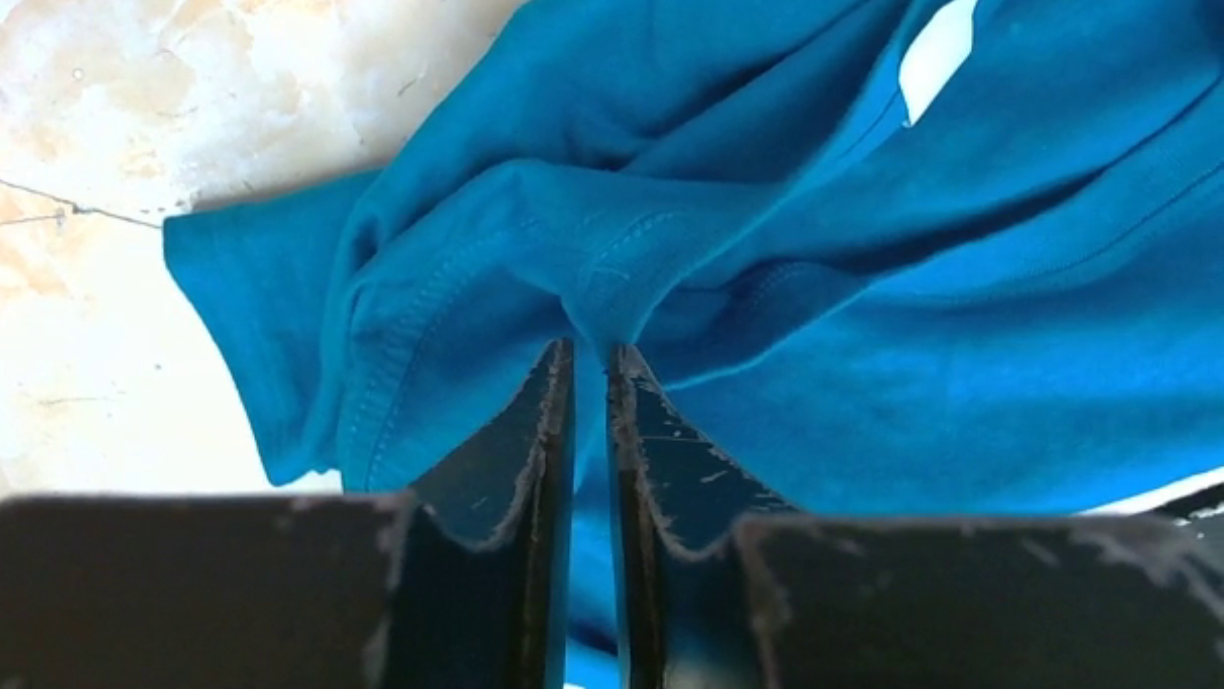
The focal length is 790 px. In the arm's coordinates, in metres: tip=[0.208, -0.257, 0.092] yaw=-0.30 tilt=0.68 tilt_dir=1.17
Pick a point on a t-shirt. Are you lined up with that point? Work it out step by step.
T-shirt: pixel (875, 160)
Where the gripper would land if lowered vertically: (584, 329)
Gap right in the image ~ 0.072 m
Gap up in the image ~ 0.036 m
Image right, in the arm's axes = (cos(yaw), sin(yaw)) = (cos(-0.30), sin(-0.30)) = (0.955, -0.296)
Image up, in the arm's axes = (-sin(yaw), cos(yaw)) = (0.296, 0.955)
Move = gap right * image right + gap up * image up = 0.072 * (0.955, -0.296) + 0.036 * (0.296, 0.955) = (0.079, 0.013) m
New position = tip + move = (0.208, -0.257) + (0.079, 0.013) = (0.287, -0.244) m
Length of the move = sqrt(0.079**2 + 0.013**2) = 0.080 m
Lined up (within 0.02 m)? 0.080 >= 0.02, so no
